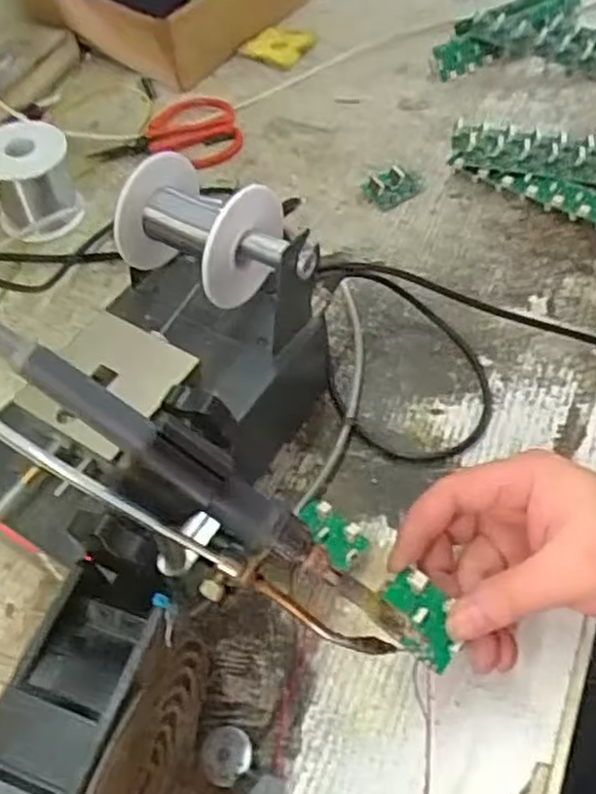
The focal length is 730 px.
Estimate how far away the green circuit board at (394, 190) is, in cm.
55.1
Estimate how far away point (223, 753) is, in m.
0.323
